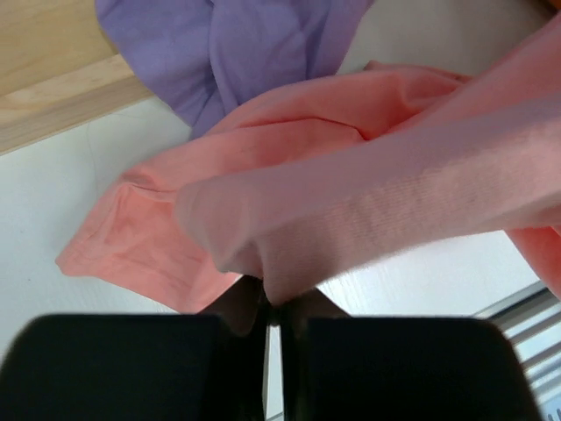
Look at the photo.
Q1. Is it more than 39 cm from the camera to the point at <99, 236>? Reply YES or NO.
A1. NO

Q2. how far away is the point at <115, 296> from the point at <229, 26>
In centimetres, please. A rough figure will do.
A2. 23 cm

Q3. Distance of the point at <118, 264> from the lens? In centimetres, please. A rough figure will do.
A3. 27 cm

